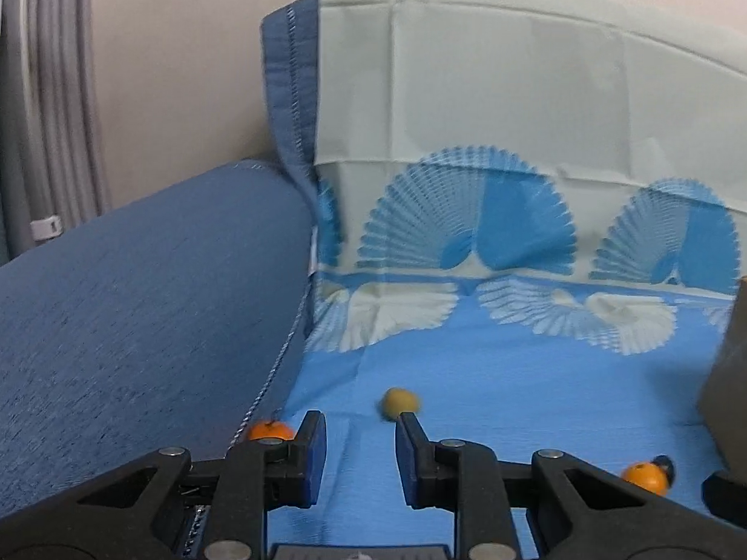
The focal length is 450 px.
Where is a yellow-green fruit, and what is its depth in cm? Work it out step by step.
Pixel: (397, 399)
Endpoints: (381, 409), (416, 395)
Size in the image = √((416 - 381)² + (409 - 395)²) = 38 px
Real size ≈ 3.0 cm
Distance from the camera = focal length · real size / size in the image = 450 · 3.0 / 38 = 35.5 cm
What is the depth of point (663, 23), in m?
0.432
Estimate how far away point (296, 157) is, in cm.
53.2
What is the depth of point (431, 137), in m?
0.508
